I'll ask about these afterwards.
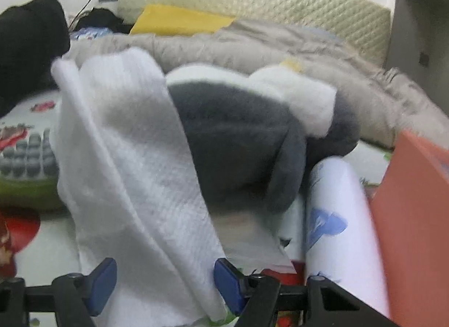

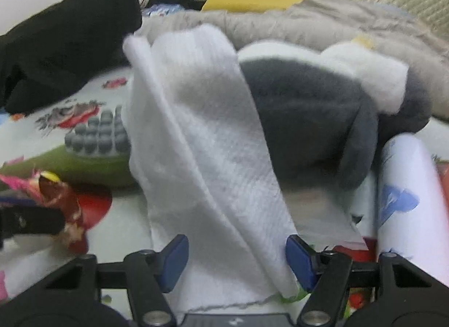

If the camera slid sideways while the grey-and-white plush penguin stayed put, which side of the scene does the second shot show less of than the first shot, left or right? right
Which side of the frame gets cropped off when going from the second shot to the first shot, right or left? left
